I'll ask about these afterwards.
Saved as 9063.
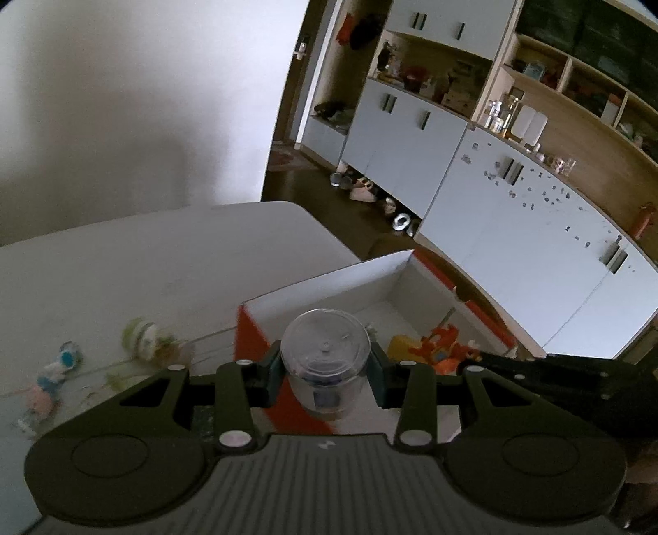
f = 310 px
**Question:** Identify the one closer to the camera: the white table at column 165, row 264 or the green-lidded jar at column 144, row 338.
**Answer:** The green-lidded jar.

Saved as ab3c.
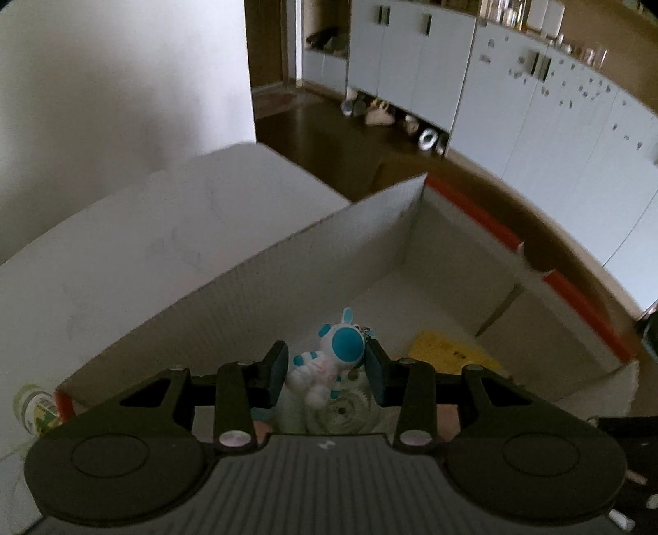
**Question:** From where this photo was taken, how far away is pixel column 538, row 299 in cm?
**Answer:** 16.6 centimeters.

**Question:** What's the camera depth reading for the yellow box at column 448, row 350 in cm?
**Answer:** 19.9 centimeters.

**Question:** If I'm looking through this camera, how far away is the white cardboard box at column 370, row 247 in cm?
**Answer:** 22.7 centimeters.

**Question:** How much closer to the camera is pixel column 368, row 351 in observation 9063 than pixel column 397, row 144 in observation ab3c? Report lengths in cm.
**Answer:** 172.0 centimeters.

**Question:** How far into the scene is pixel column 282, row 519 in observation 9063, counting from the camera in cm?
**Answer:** 3.7 centimeters.

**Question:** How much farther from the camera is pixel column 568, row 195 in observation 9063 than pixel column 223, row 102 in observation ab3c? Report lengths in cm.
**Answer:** 29.4 centimeters.

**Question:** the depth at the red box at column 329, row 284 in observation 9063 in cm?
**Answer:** 35.6 centimeters.

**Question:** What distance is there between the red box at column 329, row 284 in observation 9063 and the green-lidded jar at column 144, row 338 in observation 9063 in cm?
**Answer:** 21.7 centimeters.

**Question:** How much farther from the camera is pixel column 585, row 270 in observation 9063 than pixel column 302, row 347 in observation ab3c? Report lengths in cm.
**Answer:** 102.7 centimeters.

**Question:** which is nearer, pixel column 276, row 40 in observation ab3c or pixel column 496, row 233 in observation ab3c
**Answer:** Pixel column 496, row 233 in observation ab3c.

